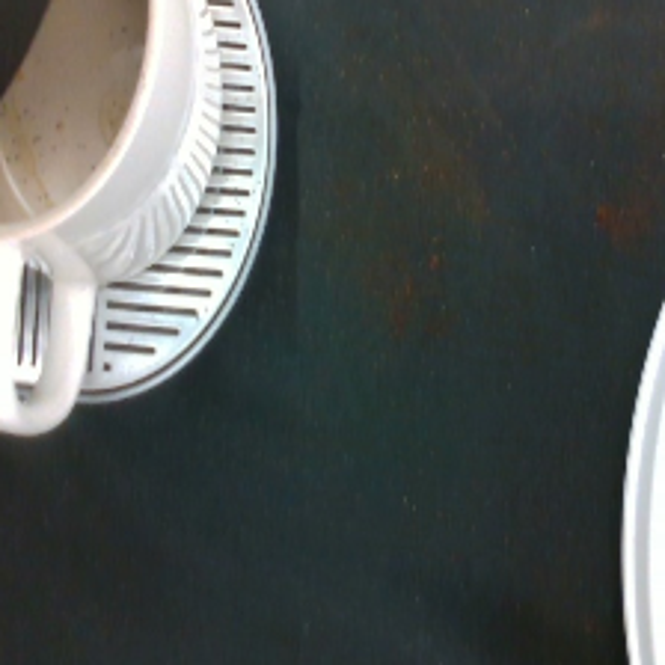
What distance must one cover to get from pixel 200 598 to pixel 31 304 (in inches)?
4.23

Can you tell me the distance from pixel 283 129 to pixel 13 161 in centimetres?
11.0

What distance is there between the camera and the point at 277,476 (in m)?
0.32

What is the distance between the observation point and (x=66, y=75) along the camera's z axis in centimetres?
29.5

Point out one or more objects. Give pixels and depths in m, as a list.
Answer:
- ribbed tray [191, 283]: 0.299 m

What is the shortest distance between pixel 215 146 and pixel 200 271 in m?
0.03

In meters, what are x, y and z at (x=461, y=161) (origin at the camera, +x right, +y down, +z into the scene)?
(0.053, -0.051, 0.325)

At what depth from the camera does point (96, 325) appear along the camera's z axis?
298 mm

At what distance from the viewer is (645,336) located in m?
0.32

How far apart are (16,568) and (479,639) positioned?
20.0cm

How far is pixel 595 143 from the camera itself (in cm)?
32.6

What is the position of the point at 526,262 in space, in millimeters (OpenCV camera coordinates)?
(81, -21, 324)

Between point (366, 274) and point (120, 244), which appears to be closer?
point (120, 244)

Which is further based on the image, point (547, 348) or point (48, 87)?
point (547, 348)

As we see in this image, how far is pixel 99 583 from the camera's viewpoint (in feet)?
1.04

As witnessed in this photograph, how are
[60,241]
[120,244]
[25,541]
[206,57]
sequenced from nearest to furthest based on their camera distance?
[60,241]
[120,244]
[206,57]
[25,541]

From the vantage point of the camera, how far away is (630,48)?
0.33 meters

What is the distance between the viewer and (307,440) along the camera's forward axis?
0.32m
